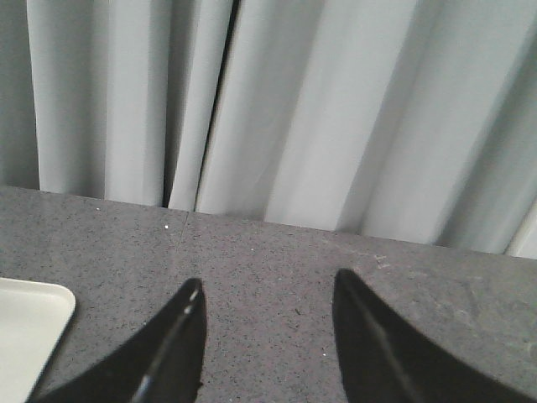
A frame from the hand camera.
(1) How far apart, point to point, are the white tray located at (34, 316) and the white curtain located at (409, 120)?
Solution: 55 centimeters
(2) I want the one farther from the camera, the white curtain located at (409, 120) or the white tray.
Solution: the white curtain
